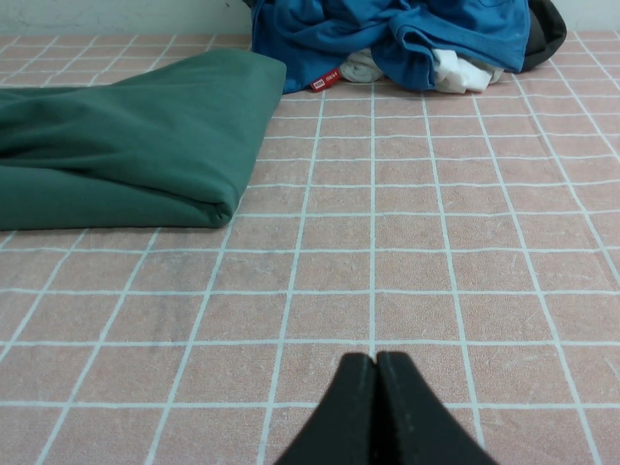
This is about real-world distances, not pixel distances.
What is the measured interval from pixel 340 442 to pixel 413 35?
506mm

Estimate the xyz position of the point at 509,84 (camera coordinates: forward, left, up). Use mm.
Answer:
(569, -197, 146)

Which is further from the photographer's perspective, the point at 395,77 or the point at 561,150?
the point at 395,77

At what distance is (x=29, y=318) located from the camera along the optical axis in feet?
1.10

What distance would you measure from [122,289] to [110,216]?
6.4cm

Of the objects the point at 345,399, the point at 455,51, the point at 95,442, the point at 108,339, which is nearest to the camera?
the point at 345,399

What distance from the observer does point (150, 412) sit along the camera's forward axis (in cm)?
28.0

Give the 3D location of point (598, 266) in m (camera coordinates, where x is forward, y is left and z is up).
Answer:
(0.343, -0.174, -0.020)

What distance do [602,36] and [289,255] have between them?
518 mm

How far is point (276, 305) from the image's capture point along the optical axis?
33.3 centimetres

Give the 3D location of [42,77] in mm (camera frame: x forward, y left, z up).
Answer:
(639, 276, 161)

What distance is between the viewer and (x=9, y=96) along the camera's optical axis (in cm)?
55.9

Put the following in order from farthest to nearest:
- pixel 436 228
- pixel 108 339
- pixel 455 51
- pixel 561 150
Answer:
pixel 455 51 → pixel 561 150 → pixel 436 228 → pixel 108 339

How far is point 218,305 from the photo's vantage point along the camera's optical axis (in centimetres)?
33.7

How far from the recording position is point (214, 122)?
435 mm

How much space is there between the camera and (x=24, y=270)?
37.0 cm

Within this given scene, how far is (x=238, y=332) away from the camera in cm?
31.9

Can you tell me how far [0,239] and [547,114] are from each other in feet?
1.44

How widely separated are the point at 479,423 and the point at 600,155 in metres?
0.28

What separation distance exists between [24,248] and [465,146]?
0.33m

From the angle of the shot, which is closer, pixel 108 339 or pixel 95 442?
pixel 95 442

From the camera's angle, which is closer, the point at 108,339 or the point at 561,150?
the point at 108,339

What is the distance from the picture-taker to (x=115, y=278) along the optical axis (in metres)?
0.36
